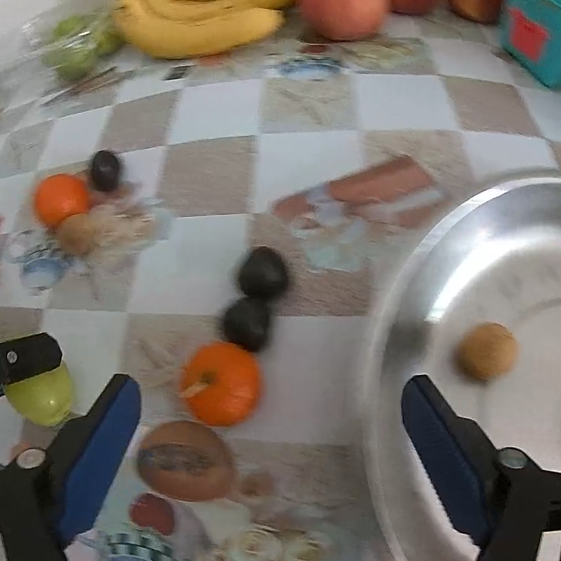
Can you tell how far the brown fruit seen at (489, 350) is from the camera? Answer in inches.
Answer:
About 5.7 inches from the camera.
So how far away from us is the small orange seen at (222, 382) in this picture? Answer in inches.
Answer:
Close to 6.1 inches.
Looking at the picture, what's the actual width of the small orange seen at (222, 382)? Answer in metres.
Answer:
Close to 0.034 metres.
